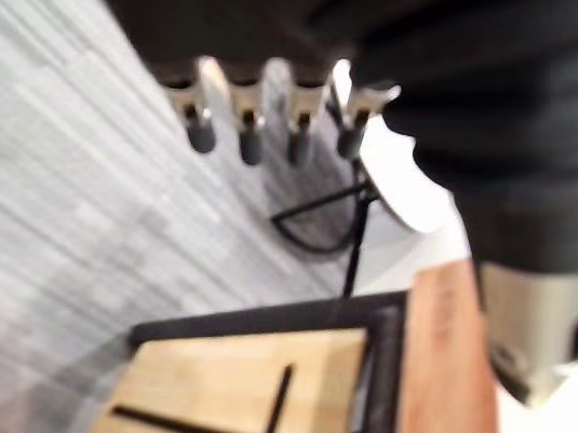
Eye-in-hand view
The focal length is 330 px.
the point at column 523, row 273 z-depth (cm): 7.7
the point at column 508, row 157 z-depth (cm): 5.1
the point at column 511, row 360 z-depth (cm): 10.7
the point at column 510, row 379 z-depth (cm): 11.7
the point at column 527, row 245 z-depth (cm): 7.0
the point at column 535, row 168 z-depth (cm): 5.2
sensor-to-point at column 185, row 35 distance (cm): 7.1
